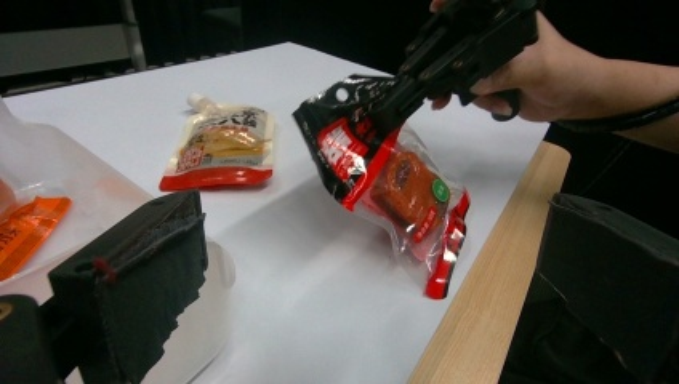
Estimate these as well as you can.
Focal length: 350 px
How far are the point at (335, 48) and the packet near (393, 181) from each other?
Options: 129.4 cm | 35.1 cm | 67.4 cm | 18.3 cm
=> 129.4 cm
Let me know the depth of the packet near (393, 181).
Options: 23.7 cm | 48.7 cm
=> 23.7 cm
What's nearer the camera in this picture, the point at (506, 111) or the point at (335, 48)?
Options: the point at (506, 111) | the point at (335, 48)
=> the point at (506, 111)
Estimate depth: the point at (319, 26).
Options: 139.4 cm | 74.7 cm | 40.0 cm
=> 139.4 cm
